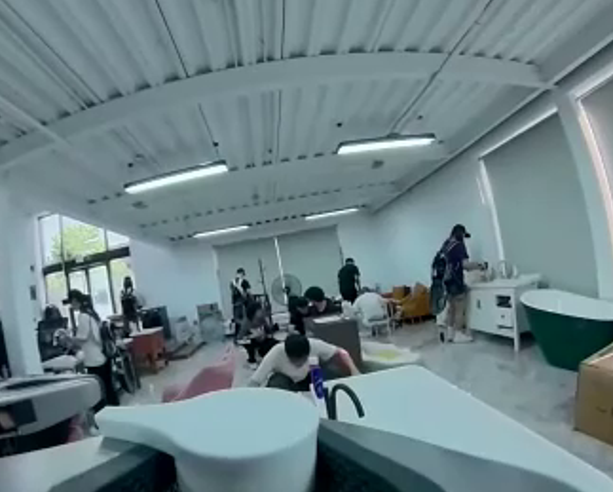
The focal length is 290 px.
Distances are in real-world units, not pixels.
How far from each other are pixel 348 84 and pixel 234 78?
1081 mm

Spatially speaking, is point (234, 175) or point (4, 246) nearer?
point (4, 246)

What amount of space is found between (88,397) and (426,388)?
1.694m

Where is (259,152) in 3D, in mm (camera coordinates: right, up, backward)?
(-566, 1165, -3471)

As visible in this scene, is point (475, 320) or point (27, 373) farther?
point (475, 320)

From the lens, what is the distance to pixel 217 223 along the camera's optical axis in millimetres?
4812

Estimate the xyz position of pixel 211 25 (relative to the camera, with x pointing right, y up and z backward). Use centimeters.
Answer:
(-53.5, 140.1, -151.9)

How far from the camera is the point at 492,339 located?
11.911 feet

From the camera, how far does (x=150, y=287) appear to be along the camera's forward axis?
4.907 meters

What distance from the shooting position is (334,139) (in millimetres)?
3569

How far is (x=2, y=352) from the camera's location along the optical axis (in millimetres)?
1653

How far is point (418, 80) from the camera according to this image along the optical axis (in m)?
2.593

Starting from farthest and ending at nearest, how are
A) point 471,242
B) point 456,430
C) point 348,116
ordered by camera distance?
point 471,242 → point 348,116 → point 456,430

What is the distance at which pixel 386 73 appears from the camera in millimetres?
2121

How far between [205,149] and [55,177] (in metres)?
1.803

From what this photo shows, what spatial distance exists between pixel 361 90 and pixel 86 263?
561.2cm

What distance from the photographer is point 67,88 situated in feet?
4.913

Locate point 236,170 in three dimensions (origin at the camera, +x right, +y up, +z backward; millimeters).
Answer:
(-924, 1038, -3740)

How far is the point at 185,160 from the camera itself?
3.128 meters

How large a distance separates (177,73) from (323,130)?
1.824 metres

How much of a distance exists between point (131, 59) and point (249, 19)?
81.8 centimetres

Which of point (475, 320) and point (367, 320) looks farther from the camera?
point (367, 320)

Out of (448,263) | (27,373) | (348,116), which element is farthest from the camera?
(448,263)
